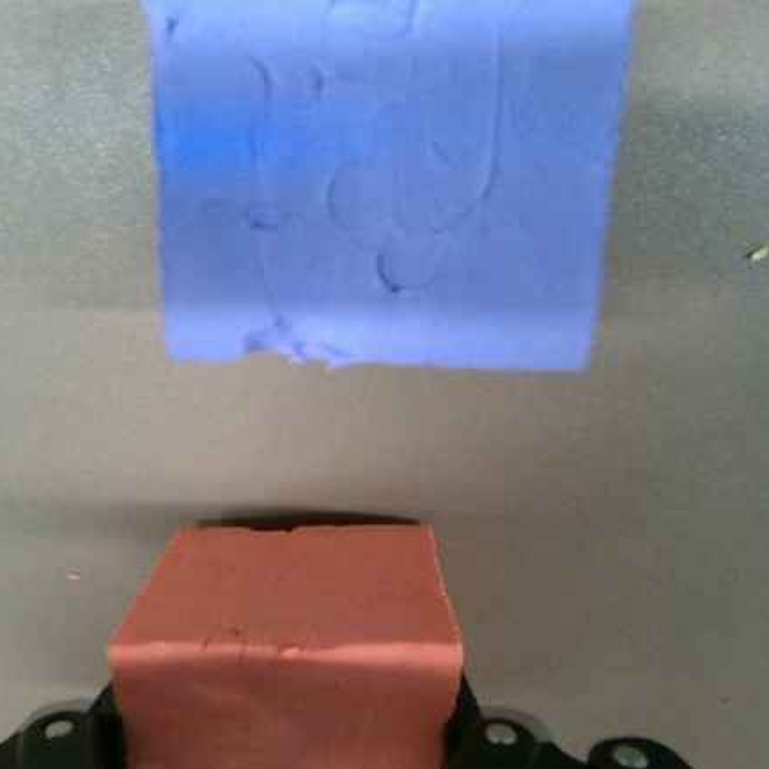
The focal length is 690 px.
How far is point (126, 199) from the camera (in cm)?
15.0
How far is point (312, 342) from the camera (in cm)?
9.9
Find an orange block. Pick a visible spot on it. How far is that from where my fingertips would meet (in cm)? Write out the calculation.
Where the fingertips would meet: pixel (297, 692), depth ≈ 16.4 cm
Orange block: pixel (286, 663), depth ≈ 12.3 cm
Ahead = object depth − fingertip depth = 12.3 − 16.4 = -4.1 cm
Right of the fingertips ≈ 0.1 cm
Down from the fingertips ≈ -2.1 cm
Straight-line distance = √(ahead² + right² + down²) = √((-4.1)² + 0.1² + (-2.1)²) = 4.6 cm
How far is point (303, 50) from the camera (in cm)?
8.6
